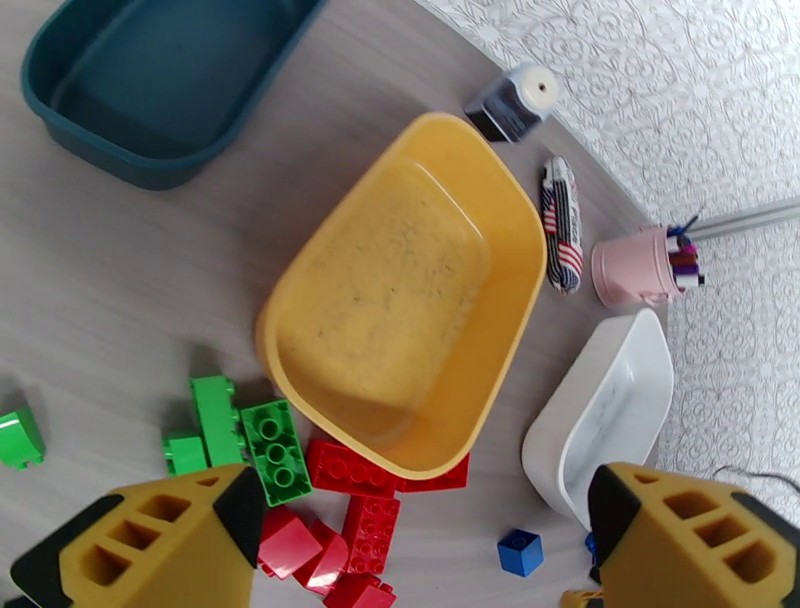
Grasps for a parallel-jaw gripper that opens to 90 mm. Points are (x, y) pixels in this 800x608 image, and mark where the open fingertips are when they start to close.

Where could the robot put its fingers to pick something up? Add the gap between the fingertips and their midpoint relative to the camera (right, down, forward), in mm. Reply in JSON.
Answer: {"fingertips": [[512, 582], [513, 517]], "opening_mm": 87, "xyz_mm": [103, 266, 363]}

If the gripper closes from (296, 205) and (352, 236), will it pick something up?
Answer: Yes

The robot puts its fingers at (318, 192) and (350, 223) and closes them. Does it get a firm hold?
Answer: Yes

